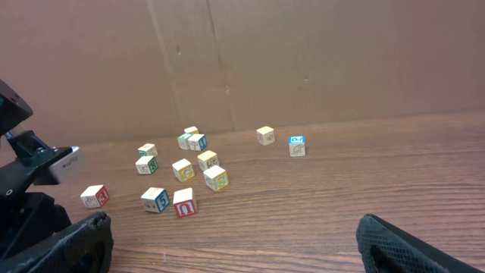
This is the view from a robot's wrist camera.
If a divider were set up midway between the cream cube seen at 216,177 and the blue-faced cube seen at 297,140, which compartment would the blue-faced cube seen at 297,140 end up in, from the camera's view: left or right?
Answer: right
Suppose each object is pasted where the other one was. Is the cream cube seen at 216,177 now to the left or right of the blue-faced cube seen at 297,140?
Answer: right
